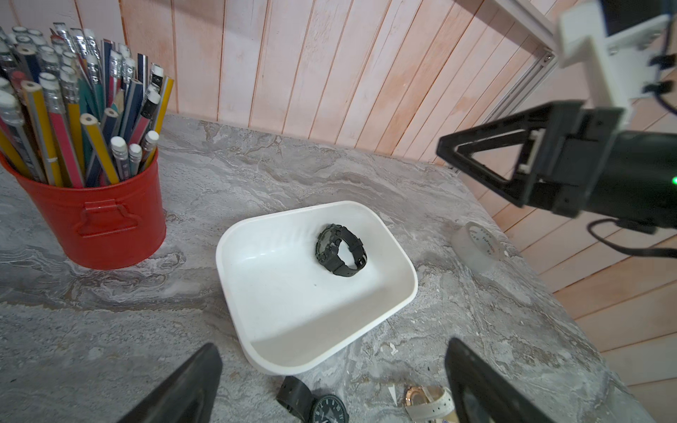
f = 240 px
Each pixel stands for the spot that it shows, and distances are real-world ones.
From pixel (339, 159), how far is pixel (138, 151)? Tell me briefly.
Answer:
0.423 m or so.
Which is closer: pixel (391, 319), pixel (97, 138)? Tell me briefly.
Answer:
Pixel (97, 138) is closer to the camera.
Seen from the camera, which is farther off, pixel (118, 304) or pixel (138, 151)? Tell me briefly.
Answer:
I'd go with pixel (118, 304).
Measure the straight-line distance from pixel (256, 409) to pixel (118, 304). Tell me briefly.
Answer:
About 0.168 m apart.
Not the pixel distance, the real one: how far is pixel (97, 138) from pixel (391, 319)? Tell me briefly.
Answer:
That's roughly 0.356 m.
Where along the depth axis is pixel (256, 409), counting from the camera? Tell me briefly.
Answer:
About 0.228 m.
